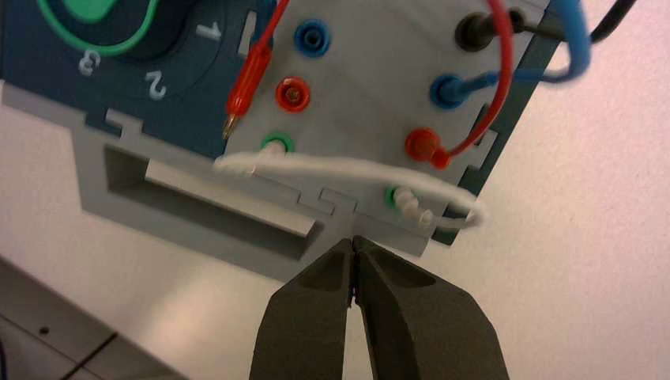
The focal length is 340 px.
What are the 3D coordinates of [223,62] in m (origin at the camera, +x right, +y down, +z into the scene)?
(-0.044, -0.053, 0.139)

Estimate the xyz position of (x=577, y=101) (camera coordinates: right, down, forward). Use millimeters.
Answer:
(157, -57, 210)

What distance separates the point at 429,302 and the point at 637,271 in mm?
256

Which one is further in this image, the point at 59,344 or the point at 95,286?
the point at 59,344

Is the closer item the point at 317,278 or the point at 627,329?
the point at 317,278

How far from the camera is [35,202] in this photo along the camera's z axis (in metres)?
0.255

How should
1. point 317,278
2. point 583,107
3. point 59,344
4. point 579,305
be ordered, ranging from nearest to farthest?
point 317,278
point 583,107
point 579,305
point 59,344

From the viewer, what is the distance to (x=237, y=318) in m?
0.273

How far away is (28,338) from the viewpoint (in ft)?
1.332

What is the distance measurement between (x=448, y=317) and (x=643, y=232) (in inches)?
9.76

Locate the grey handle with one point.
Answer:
(197, 214)

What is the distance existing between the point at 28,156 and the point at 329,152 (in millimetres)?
241

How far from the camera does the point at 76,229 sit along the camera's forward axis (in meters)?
0.260

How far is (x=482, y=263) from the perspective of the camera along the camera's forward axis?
0.805 feet

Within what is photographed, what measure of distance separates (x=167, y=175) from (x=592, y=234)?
0.300m

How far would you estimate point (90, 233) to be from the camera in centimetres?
26.0

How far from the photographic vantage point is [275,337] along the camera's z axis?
70 millimetres

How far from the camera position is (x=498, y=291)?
25.1 centimetres
